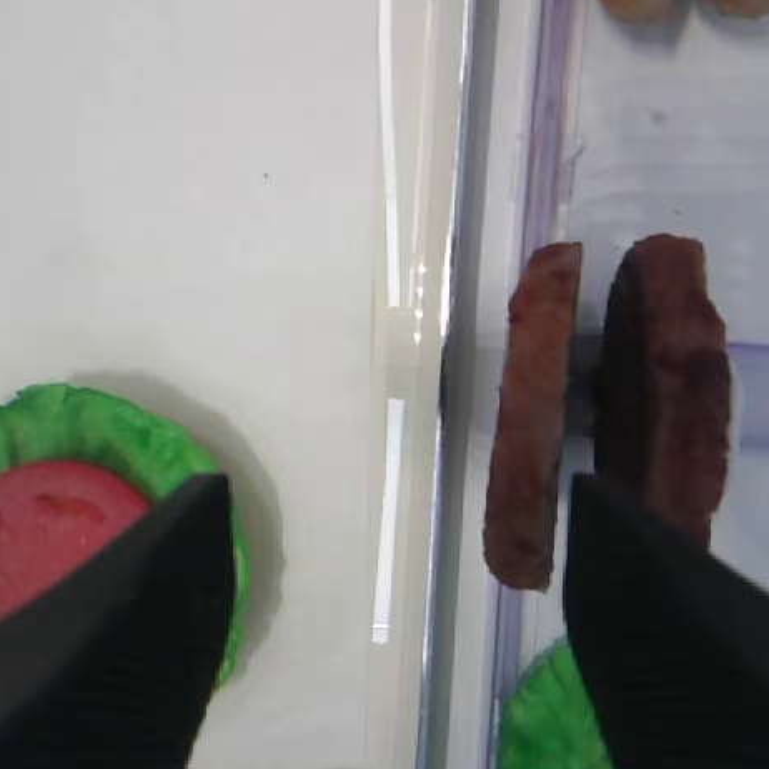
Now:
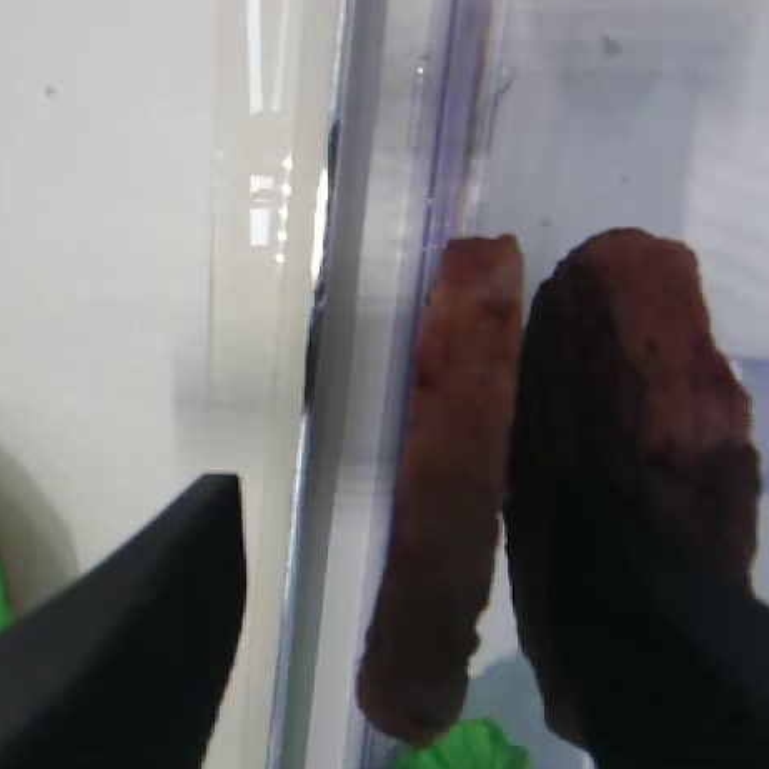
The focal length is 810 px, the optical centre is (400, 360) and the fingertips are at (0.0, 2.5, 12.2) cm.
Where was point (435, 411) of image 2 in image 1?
[522, 333]
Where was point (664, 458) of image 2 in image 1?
[663, 359]
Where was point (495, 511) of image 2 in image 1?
[559, 392]
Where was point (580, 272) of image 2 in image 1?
[629, 267]
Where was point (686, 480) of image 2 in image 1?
[676, 371]
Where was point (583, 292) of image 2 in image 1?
[627, 277]
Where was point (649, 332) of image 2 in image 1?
[660, 287]
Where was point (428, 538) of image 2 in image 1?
[519, 409]
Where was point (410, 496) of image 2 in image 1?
[508, 386]
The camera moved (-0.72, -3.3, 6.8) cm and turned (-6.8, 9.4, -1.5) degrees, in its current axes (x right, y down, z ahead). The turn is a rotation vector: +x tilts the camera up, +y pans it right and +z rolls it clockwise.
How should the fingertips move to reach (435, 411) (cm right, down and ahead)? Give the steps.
In image 1: (522, 333)
Lens distortion: small
Corrected for the turn = (522, 333) rotated by (6.8, -9.4, 1.5) degrees = (391, 238)
Parallax in y = 238 - 411 = -173 px
Pixels from centre = 238 - 360 = -122 px
Depth = (focal length * move down - pixels from centre * move ahead) / parallax = (810 * (-3.3) - (-122) * 6.8) / (-173) = (-2673 - (-829.6)) / (-173) = -1843.4 / (-173) = 10.7 cm
Right of the camera = (x - centre x) * depth / focal length = (435 - 400) * 10.7 / 810 = 0.5 cm
Down from the camera = (y - centre y) * depth / focal length = (411 - 360) * 10.7 / 810 = 0.7 cm
Offset = (right, down, depth) - fingertips = (0.5, 0.7, 10.7) - (0.0, 2.5, 12.2) = (0.5, -1.8, -1.5) cm
Between the fingers? no
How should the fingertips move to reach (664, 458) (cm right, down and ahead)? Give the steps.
In image 1: (663, 359)
Lens distortion: small
Corrected for the turn = (663, 359) rotated by (6.8, -9.4, 1.5) degrees = (525, 269)
Parallax in y = 269 - 458 = -189 px
Pixels from centre = 269 - 360 = -91 px
Depth = (focal length * move down - pixels from centre * move ahead) / parallax = (810 * (-3.3) - (-91) * 6.8) / (-189) = (-2673 - (-618.8)) / (-189) = -2054.2 / (-189) = 10.9 cm
Right of the camera = (x - centre x) * depth / focal length = (664 - 400) * 10.9 / 810 = 3.6 cm
Down from the camera = (y - centre y) * depth / focal length = (458 - 360) * 10.9 / 810 = 1.3 cm
Offset = (right, down, depth) - fingertips = (3.6, 1.3, 10.9) - (0.0, 2.5, 12.2) = (3.6, -1.2, -1.3) cm
Between the fingers? maybe
